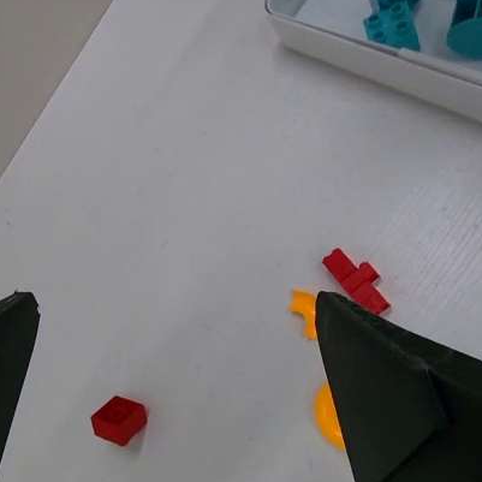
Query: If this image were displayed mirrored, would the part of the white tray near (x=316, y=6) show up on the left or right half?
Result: left
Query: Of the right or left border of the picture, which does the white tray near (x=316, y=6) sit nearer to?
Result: right
